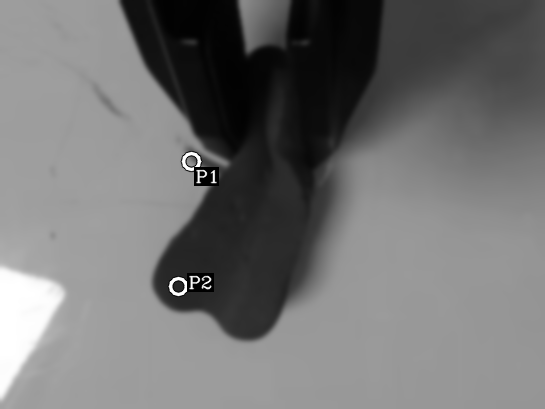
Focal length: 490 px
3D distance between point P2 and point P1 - 0.043 meters
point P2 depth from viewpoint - 0.118 meters
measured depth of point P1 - 0.146 meters
